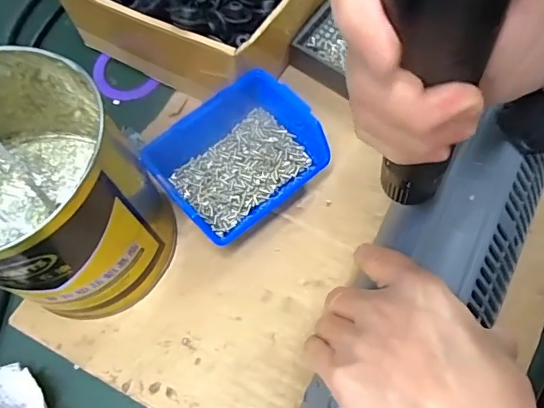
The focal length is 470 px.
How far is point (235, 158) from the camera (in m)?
0.318
